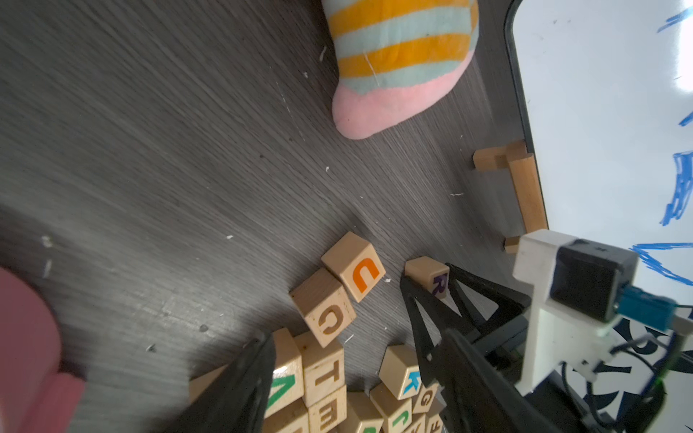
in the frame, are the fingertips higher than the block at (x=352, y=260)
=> No.
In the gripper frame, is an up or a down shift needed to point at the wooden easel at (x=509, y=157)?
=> Up.
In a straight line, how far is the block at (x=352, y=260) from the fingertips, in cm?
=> 6.6 cm.
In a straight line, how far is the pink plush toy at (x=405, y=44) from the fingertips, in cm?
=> 12.0 cm.
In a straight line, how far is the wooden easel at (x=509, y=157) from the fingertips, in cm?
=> 21.8 cm.
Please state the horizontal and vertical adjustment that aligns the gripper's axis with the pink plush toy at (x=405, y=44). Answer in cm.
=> 2.3 cm right, 10.0 cm up.
